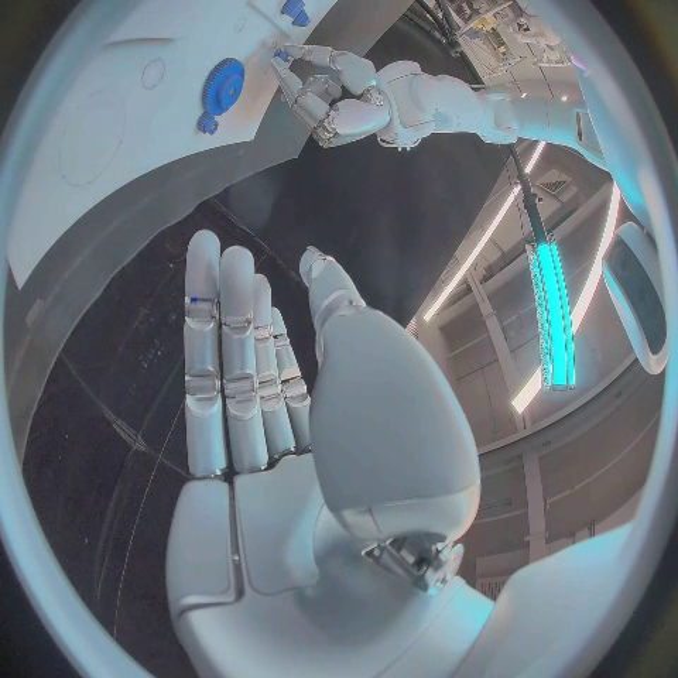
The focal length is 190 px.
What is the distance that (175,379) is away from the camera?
0.537 metres

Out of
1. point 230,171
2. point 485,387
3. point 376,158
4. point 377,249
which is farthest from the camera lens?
point 485,387

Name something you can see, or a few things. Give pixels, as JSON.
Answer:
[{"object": "gear", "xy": [222, 85]}]

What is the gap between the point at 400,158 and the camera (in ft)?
2.194

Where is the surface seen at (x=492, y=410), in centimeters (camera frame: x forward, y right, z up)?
(176.9, 193.5, -69.7)

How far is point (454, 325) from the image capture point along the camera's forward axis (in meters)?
2.559

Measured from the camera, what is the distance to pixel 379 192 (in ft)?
2.508

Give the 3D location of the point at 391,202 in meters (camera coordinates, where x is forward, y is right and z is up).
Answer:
(0.789, 0.281, 0.515)

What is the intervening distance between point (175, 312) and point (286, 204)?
0.608 metres

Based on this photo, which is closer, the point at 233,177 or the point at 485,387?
the point at 233,177

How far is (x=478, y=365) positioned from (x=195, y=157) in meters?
2.915

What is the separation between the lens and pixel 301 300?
0.969m

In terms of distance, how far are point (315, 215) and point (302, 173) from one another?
0.173 meters

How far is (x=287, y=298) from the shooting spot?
3.018 ft

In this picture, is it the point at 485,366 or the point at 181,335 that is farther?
the point at 485,366

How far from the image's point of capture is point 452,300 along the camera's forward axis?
8.523 feet

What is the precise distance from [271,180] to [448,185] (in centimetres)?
84.6

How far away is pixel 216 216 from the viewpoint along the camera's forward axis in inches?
29.22
